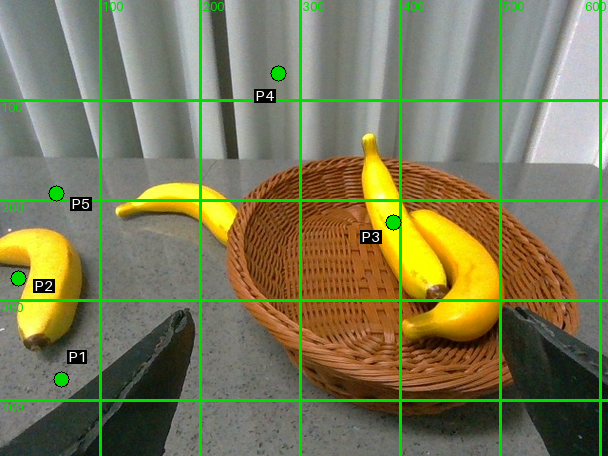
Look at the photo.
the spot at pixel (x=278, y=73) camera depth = 0.627 m
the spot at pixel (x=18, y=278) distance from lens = 0.366 m
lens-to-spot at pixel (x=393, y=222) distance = 0.358 m
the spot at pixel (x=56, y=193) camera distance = 0.541 m
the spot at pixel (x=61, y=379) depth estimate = 0.268 m
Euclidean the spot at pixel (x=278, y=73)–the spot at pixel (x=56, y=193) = 0.387 m
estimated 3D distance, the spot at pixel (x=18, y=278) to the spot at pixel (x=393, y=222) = 0.368 m
